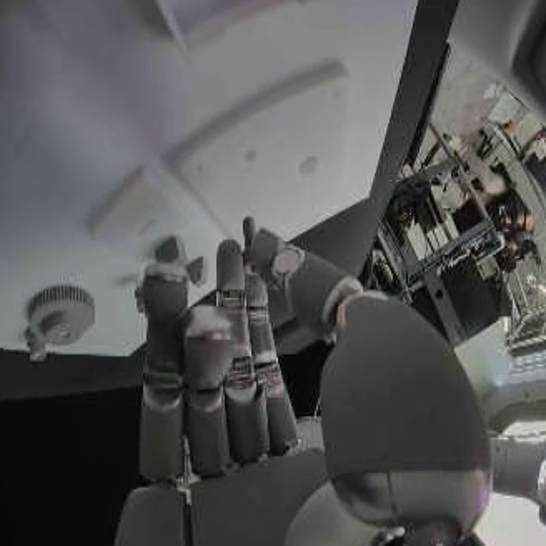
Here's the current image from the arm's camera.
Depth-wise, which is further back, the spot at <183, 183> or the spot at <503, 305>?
the spot at <503, 305>
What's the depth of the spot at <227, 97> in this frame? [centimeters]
11.1 cm
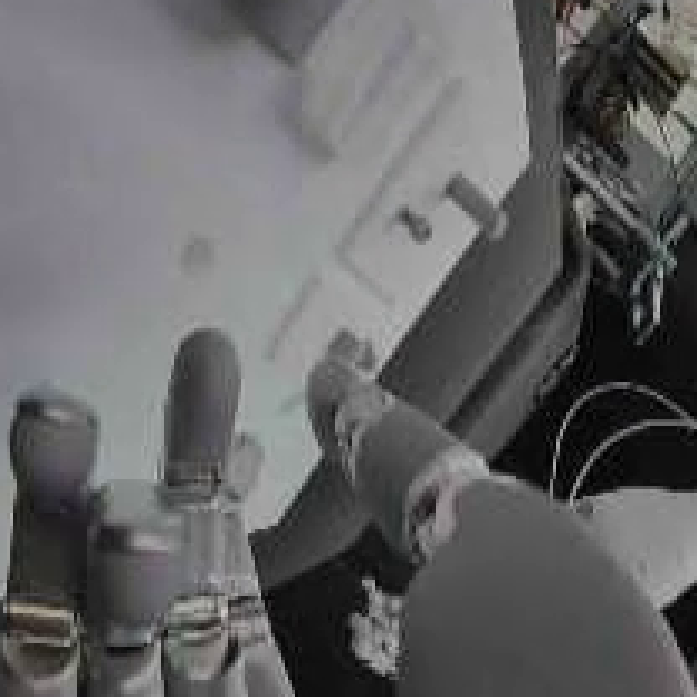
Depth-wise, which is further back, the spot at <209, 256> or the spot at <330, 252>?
the spot at <330, 252>
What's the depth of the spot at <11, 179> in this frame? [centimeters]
11.8 cm
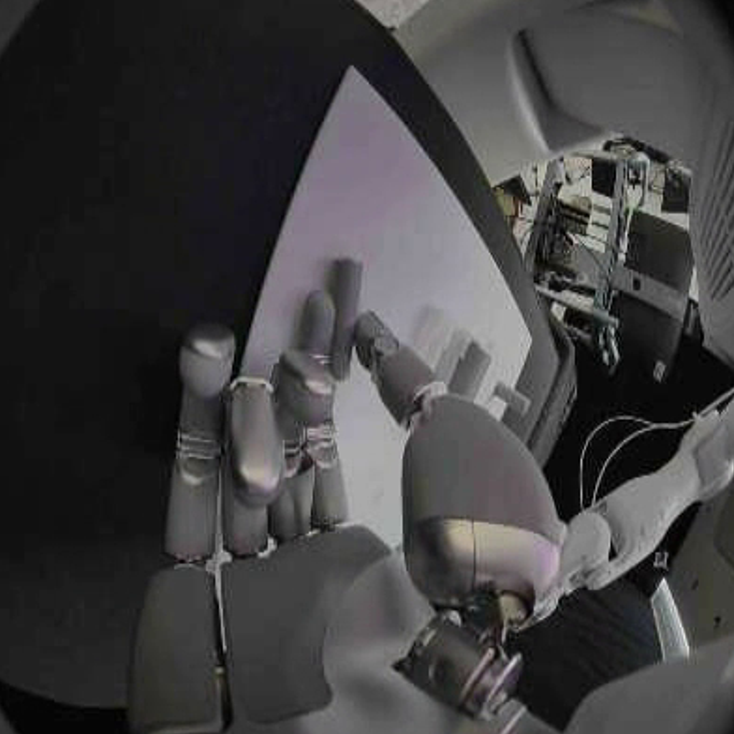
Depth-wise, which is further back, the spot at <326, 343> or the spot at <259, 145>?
the spot at <326, 343>
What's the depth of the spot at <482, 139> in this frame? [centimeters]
23.8 cm
